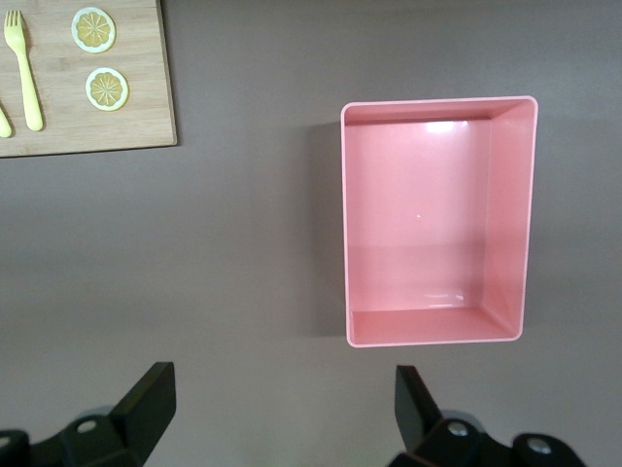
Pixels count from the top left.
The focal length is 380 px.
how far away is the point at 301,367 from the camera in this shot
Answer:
63.0 cm
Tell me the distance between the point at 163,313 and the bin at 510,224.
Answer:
54.8 cm
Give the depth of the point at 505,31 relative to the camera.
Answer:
53.2 cm
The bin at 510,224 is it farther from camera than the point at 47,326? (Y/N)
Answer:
N
